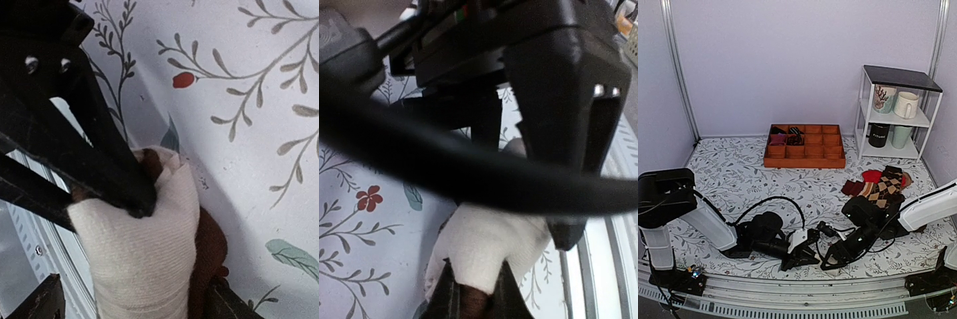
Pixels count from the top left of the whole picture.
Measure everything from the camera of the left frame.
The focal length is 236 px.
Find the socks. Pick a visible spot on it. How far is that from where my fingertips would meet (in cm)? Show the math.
Where the fingertips would meet: at (131, 285), depth ~ 9.3 cm
Socks: at (140, 256), depth ~ 6.6 cm
Ahead = object depth - fingertip depth = 6.6 - 9.3 = -2.7 cm
Right of the fingertips ~ 0.2 cm
Down from the fingertips ~ -2.5 cm
Distance = sqrt(ahead**2 + right**2 + down**2) = sqrt((-2.7)**2 + 0.2**2 + (-2.5)**2) = 3.7 cm
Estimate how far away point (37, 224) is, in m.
0.195
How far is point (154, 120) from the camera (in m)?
0.105
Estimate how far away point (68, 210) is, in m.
0.076
